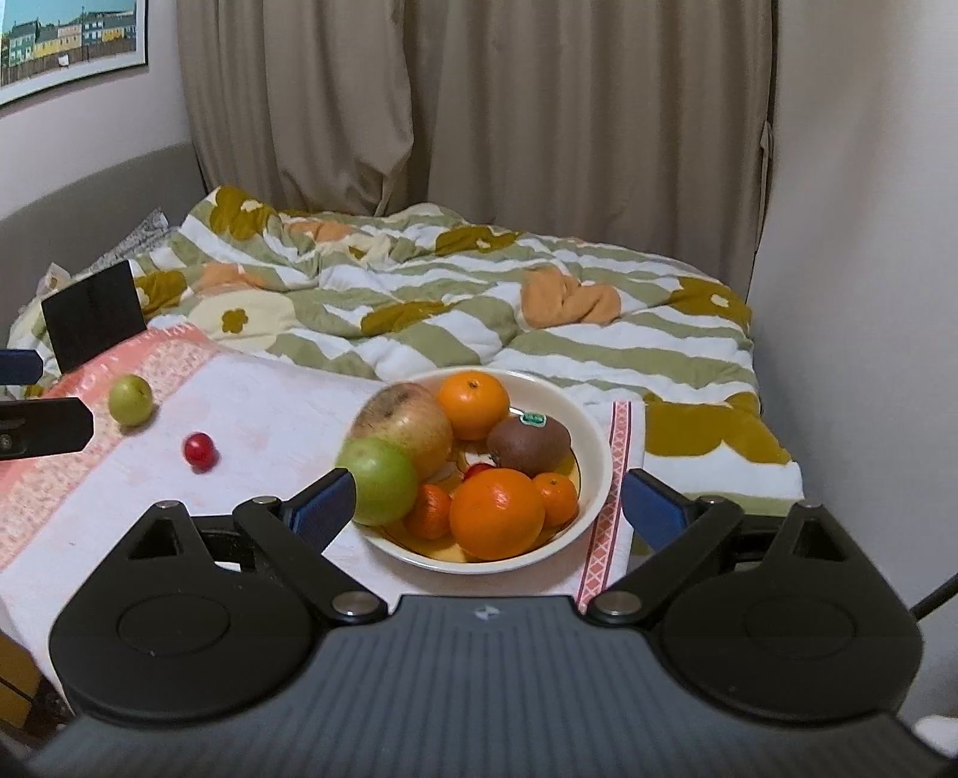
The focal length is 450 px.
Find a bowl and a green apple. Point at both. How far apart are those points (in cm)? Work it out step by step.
Bowl: at (530, 395), depth ≈ 37.9 cm
Green apple: at (384, 474), depth ≈ 24.3 cm
Offset across the image ≈ 10.2 cm
Depth offset = 37.9 - 24.3 = 13.6 cm
Straight-line distance = √(offset across the image² + depth offset²) = √(10.2² + 13.6²) = 17.0 cm
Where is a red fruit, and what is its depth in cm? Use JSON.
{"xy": [197, 447], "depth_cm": 32.0}
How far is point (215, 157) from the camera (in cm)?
144.8
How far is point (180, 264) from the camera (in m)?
1.084
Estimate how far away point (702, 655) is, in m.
0.042
